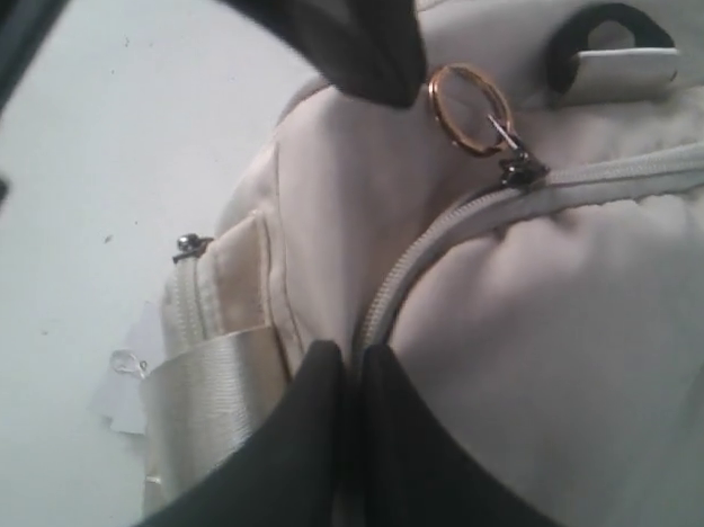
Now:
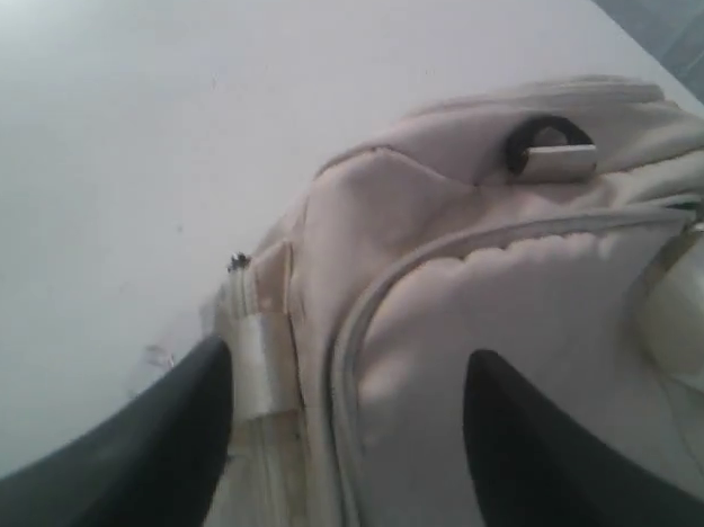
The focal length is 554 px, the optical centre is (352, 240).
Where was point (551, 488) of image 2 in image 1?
on the gripper
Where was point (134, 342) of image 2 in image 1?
[70, 392]
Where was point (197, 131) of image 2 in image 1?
[123, 108]
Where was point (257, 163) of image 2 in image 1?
[203, 139]
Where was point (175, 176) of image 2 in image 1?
[101, 169]
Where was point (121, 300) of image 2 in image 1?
[47, 338]
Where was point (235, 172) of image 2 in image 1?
[178, 154]
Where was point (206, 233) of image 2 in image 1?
[148, 236]
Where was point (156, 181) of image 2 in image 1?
[77, 180]
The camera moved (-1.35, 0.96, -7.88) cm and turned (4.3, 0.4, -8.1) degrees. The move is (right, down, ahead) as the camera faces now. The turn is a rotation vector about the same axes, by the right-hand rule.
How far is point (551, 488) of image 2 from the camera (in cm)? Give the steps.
Match in image 1: it moves with the camera, so can't triangulate
Depth by eye ≈ 7.6 cm
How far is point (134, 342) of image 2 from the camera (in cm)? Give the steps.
Match in image 1: (70, 392)
Lens distortion: small
With the camera's turn undone = (70, 392) rotated by (-4.3, -0.4, 8.1) degrees = (37, 395)
Disparity in x = 37 - 134 = -97 px
Pixels from centre = 37 - 352 = -315 px
Depth = (focal length * move right - pixels from centre * move ahead) / disparity = (554 * (-1.35) - (-315) * (-7.88)) / (-97) = (-747.9 - 2482.2) / (-97) = -3230.1 / (-97) = 33.3 cm
